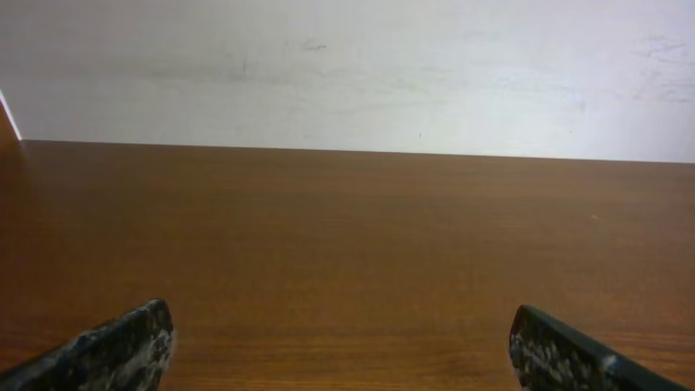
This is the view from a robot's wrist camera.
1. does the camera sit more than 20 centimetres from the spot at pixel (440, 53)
Yes
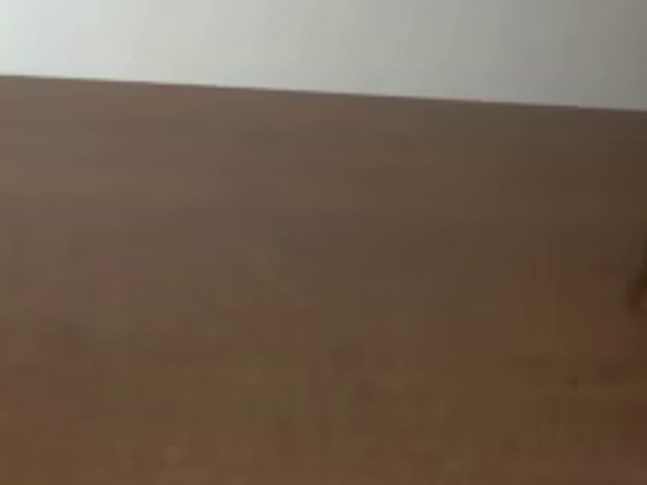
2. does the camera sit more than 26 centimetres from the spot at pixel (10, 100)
Yes
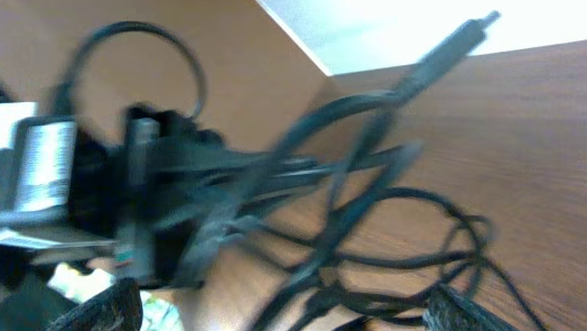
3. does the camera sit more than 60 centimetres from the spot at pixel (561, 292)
No
